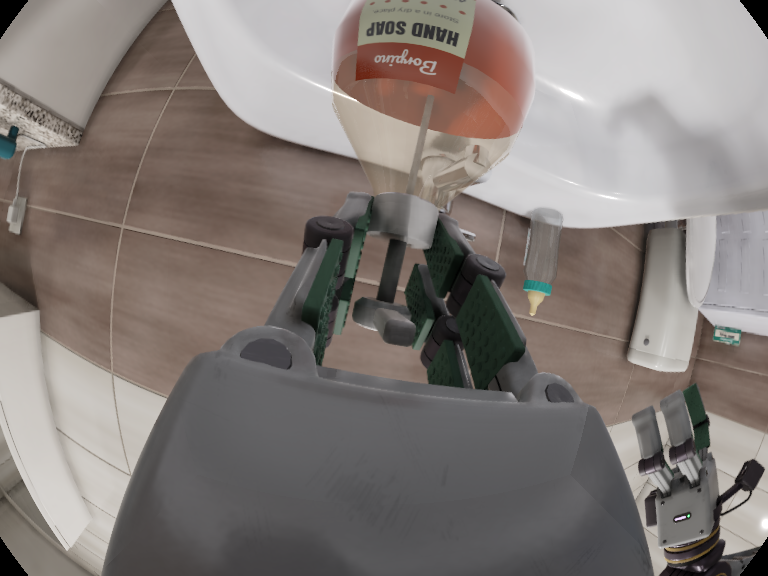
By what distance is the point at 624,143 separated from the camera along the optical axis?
21.3cm

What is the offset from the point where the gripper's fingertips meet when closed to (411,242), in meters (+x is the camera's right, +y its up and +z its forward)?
(0.008, 0.009, -0.011)

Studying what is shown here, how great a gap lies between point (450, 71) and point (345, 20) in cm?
6.7

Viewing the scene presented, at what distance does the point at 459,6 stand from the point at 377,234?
127mm

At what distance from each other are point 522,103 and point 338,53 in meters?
0.096

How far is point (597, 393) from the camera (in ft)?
1.658

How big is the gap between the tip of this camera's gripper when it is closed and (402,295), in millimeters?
259

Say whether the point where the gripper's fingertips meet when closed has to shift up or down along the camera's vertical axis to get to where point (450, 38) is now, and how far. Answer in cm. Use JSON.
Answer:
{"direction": "up", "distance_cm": 9.9}

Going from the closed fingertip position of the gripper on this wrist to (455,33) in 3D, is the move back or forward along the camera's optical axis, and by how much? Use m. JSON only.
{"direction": "back", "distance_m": 0.045}

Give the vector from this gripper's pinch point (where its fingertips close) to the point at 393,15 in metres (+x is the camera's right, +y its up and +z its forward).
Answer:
(0.001, 0.115, -0.046)

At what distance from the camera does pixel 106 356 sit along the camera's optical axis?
290 mm

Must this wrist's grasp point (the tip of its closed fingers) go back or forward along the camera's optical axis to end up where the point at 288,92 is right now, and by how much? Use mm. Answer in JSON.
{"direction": "forward", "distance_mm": 90}

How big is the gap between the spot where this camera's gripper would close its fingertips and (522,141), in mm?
261

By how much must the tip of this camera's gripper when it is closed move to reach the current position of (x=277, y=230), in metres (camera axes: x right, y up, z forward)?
(-0.146, 0.066, 0.217)

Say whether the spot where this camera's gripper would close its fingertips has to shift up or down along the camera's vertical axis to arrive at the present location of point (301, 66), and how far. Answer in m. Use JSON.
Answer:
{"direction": "up", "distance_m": 0.192}

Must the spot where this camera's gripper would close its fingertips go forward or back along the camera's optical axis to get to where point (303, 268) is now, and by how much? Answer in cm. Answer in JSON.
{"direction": "back", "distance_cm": 5.9}

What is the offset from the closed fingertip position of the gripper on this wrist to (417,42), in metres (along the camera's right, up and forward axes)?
(0.011, 0.095, -0.044)

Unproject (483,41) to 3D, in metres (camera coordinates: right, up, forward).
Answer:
(0.046, 0.115, 0.086)

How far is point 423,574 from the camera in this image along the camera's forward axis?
17 millimetres

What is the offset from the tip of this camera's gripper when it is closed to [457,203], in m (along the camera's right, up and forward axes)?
(0.108, 0.117, 0.265)
